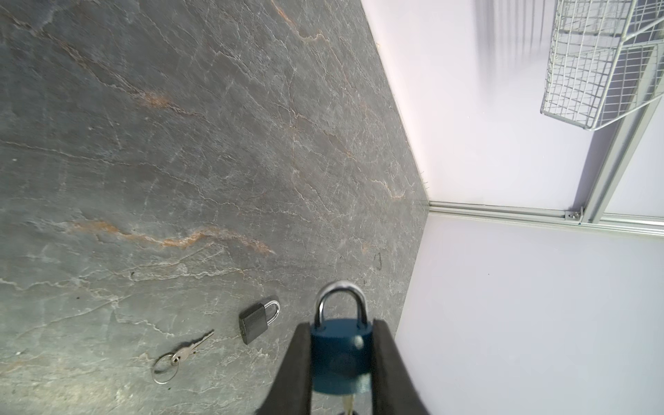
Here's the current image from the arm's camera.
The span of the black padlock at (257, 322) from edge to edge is 3.7 cm.
